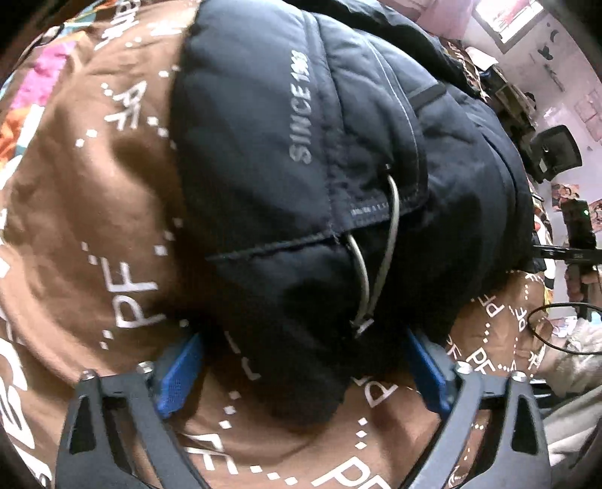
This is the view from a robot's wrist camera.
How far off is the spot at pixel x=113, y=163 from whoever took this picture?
62mm.
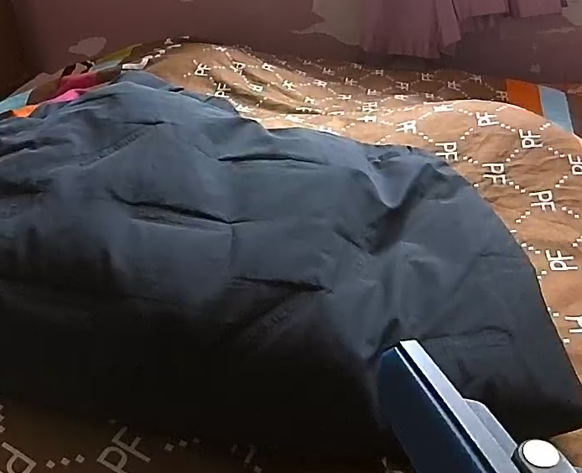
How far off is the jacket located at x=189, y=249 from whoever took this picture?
278mm.
